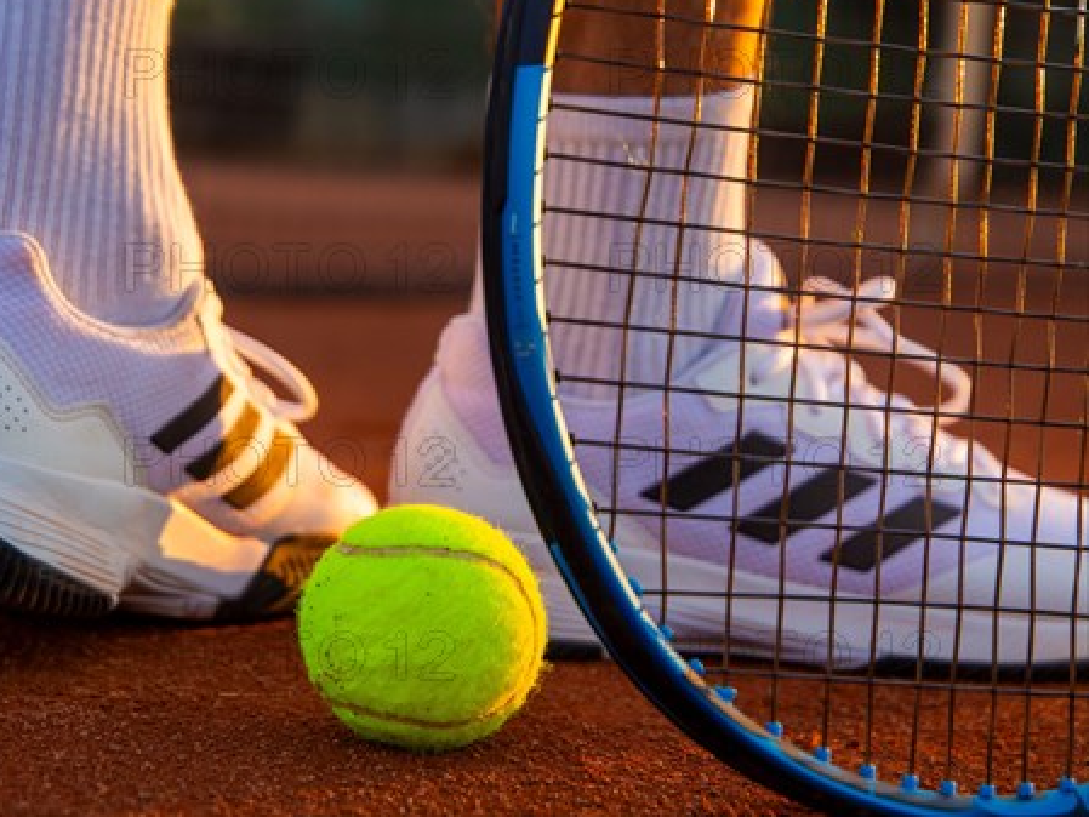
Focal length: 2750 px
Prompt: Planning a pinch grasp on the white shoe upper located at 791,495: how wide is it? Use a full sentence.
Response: The breadth of the white shoe upper located at 791,495 is about 12 centimeters.

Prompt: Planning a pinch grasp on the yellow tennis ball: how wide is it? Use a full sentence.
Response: The breadth of the yellow tennis ball is about 7 centimeters.

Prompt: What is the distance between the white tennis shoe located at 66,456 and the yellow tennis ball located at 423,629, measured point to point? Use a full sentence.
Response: The distance separating the white tennis shoe located at 66,456 and the yellow tennis ball located at 423,629 is roughly 13 centimeters.

